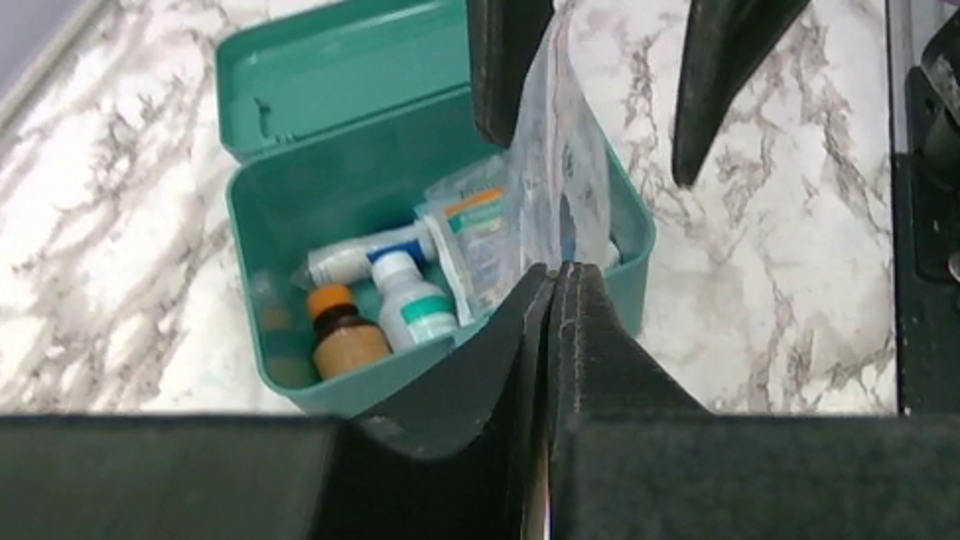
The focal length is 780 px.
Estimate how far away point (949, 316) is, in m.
0.52
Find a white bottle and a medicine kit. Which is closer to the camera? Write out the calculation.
White bottle: at (416, 314), depth ≈ 47.8 cm
Medicine kit: at (345, 95), depth ≈ 53.3 cm
Depths: 47.8 < 53.3
Answer: white bottle
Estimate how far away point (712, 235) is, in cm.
56.2
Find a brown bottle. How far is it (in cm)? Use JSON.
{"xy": [349, 341], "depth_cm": 47.0}
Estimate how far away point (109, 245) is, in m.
0.57
